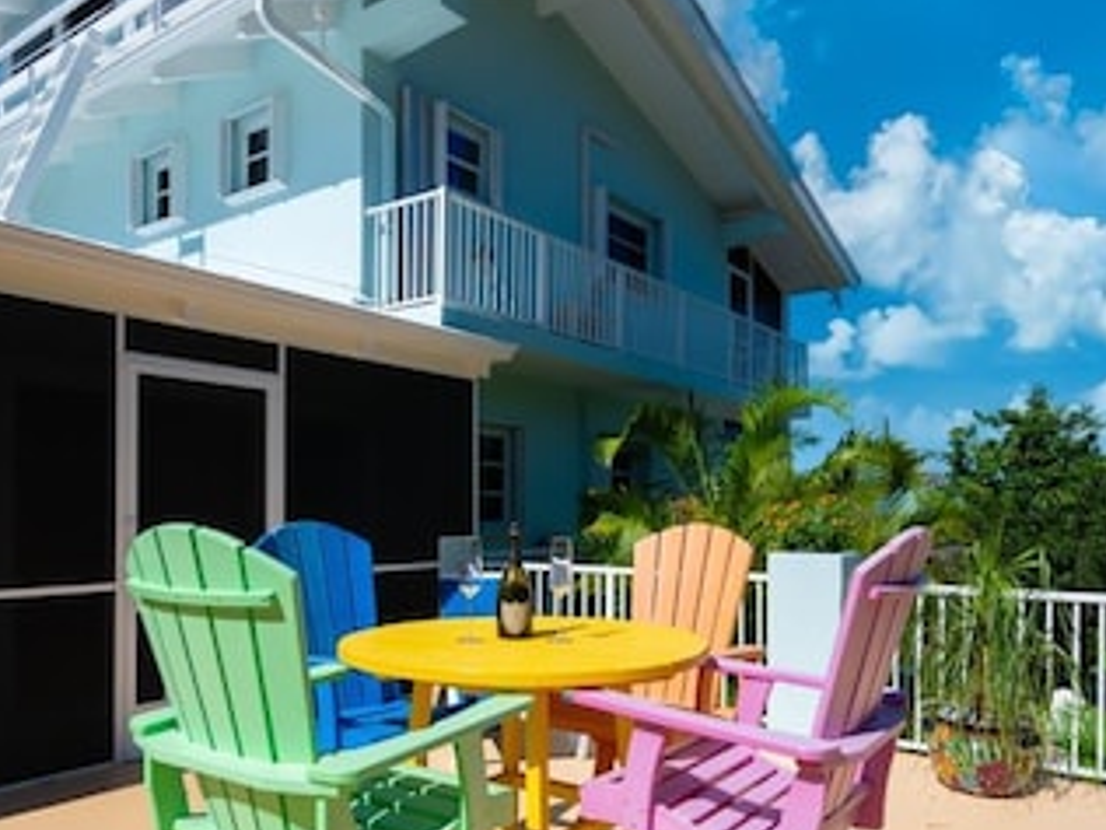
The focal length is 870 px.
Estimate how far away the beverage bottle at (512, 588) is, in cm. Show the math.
Edges: (514, 523), (514, 638)
Real span: about 36.2 cm
Apparent span = 638 - 523 = 115 px
Distance from the camera = focal length * real span / apparent span = 870 * 36.2 / 115 = 273.9 cm
